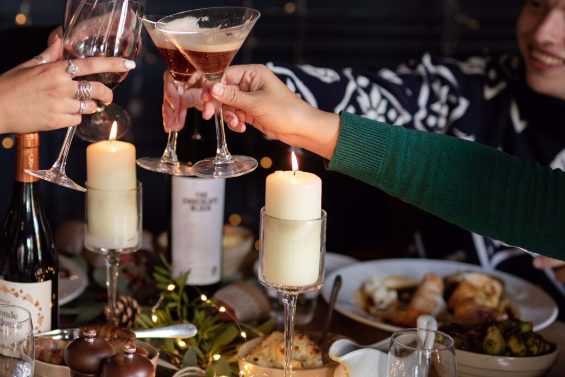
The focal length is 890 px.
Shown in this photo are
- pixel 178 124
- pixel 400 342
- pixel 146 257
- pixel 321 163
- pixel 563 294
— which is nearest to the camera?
pixel 400 342

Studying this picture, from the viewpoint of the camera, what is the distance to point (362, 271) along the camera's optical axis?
5.91 ft

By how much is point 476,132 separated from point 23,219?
4.25 feet

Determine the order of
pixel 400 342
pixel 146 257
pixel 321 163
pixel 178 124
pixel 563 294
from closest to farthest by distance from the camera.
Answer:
pixel 400 342 → pixel 178 124 → pixel 146 257 → pixel 563 294 → pixel 321 163

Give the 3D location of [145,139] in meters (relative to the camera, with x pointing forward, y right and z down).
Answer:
(3.15, -0.49, -0.18)

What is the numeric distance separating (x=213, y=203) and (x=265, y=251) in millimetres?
437

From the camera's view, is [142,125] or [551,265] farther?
[142,125]

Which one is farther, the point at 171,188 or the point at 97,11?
the point at 171,188

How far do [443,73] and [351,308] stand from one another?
905 mm

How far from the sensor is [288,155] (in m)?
2.61

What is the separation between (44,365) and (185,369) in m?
0.20

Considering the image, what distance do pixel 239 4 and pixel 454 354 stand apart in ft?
7.02

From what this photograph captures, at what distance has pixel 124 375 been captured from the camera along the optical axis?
107cm

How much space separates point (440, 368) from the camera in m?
1.14

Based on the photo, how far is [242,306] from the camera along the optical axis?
5.02ft

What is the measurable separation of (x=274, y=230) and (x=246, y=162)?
16cm

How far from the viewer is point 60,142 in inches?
122

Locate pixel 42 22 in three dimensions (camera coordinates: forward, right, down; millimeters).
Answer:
(3078, -847, -586)

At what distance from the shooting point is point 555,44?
2.12 m

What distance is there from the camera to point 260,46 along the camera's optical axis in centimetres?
310

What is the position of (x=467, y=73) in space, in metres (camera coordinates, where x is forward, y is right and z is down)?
(2.33, 0.47, -0.30)

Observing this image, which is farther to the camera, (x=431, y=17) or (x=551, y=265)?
(x=431, y=17)

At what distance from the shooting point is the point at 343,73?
216cm
